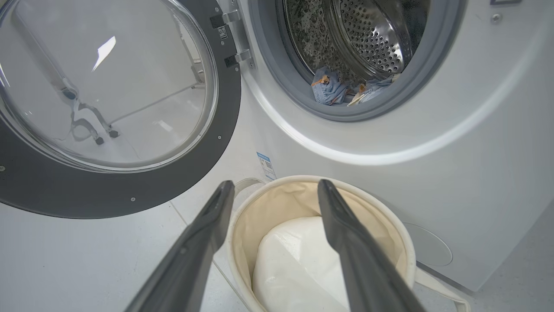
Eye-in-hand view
which farther pixel [322, 244] or pixel [458, 47]: Pixel [322, 244]
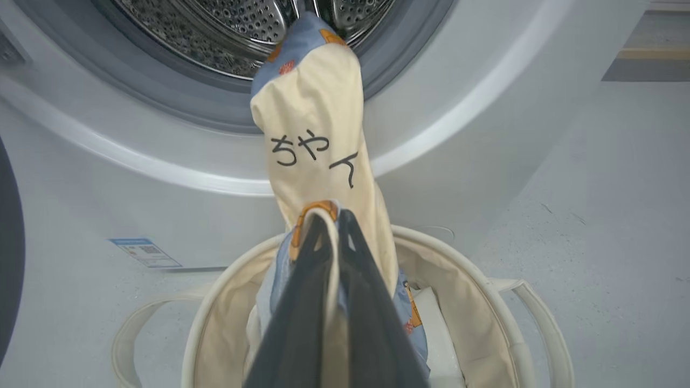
which farther pixel [69, 124] or pixel [589, 42]: Pixel [69, 124]
